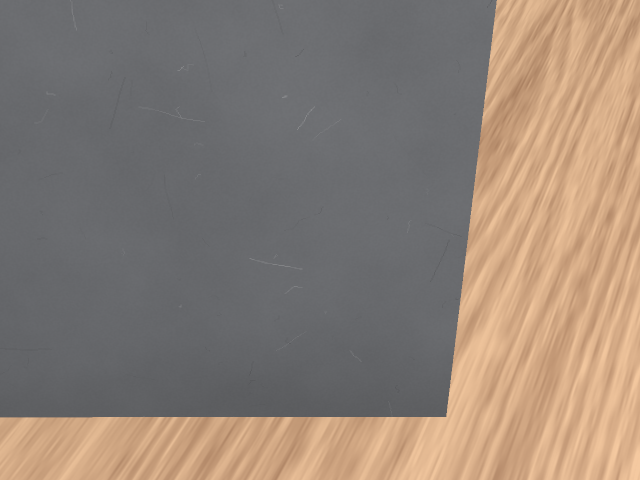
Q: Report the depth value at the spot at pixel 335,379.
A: It's roughly 50.6 centimetres from the lens.
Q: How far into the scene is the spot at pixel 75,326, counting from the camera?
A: Approximately 48.7 centimetres.
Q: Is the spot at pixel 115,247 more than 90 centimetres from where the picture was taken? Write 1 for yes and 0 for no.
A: 0
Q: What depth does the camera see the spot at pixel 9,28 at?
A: Roughly 42.9 centimetres.
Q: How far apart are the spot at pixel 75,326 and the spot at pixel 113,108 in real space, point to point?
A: I get 8.2 centimetres.
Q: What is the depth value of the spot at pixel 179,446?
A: It's about 49.8 centimetres away.
